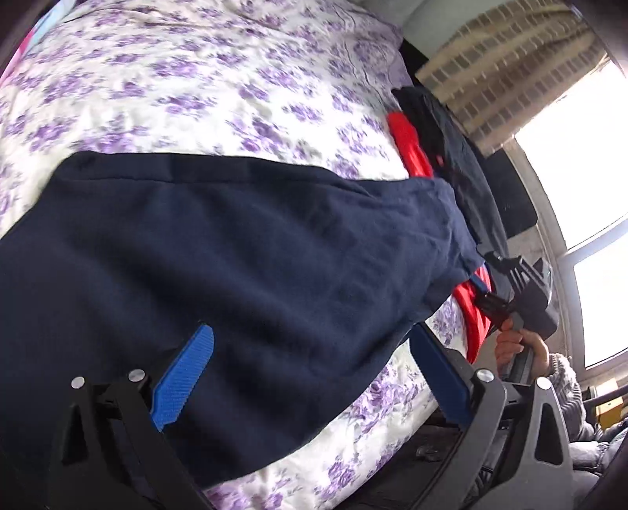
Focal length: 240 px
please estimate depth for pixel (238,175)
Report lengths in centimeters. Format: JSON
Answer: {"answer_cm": 18.9}
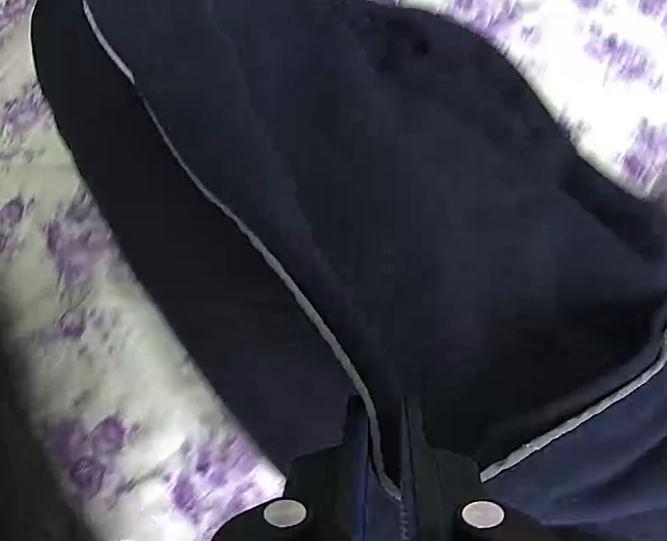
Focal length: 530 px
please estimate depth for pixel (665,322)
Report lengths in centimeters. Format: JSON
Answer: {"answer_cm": 18.3}
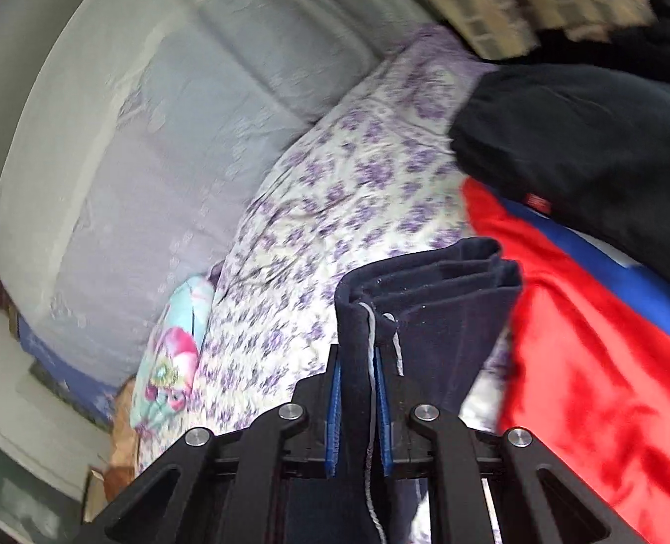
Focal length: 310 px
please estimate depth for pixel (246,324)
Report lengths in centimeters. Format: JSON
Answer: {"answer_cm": 68.7}
